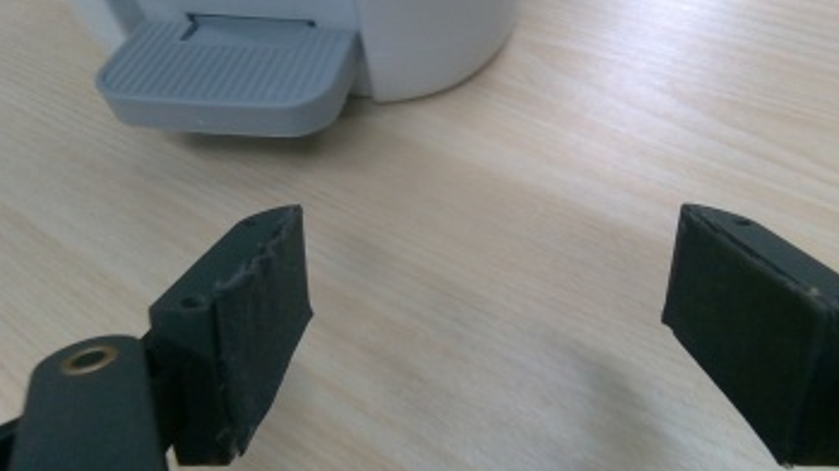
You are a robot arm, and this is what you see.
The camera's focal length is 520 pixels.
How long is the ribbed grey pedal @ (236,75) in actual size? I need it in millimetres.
~70 mm
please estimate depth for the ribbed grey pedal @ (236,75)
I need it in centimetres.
~14 cm
